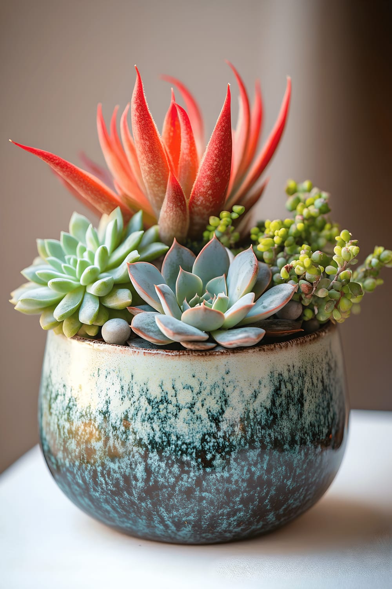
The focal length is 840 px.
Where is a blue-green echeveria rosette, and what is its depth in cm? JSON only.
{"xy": [205, 297], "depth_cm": 41.3}
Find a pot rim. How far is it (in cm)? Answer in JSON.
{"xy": [213, 352], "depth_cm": 39.0}
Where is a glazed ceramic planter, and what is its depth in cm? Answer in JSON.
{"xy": [195, 433], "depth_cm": 39.0}
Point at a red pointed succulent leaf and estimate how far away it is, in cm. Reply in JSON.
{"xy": [212, 174], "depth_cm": 43.4}
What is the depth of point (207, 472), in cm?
39.2
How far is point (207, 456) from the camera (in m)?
0.391
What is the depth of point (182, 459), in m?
0.391
